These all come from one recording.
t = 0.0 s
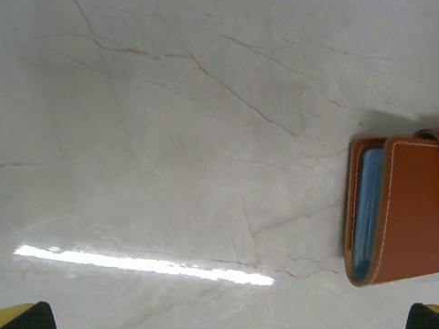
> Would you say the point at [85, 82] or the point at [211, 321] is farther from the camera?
The point at [211, 321].
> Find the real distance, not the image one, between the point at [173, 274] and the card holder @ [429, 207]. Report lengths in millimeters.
Approx. 128 mm.
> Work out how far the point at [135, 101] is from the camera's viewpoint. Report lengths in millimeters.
Approx. 143 mm.
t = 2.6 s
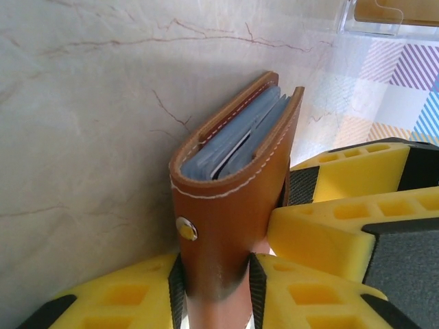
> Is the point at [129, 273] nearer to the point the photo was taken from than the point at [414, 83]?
Yes.
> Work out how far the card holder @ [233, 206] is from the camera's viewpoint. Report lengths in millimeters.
Approx. 67 mm.
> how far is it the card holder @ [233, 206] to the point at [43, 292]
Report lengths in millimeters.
Approx. 48 mm.
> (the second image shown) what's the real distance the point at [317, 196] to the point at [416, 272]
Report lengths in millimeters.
Approx. 69 mm.
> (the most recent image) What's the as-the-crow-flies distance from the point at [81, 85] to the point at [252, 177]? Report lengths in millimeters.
Approx. 43 mm.
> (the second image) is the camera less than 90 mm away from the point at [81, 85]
Yes.
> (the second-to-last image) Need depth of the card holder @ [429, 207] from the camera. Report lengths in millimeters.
Approx. 173 mm.
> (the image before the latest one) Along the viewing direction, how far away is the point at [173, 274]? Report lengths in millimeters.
Approx. 163 mm.
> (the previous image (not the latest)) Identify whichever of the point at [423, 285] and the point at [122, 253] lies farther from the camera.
The point at [423, 285].
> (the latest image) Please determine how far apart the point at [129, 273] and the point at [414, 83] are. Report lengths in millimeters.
Approx. 716 mm.
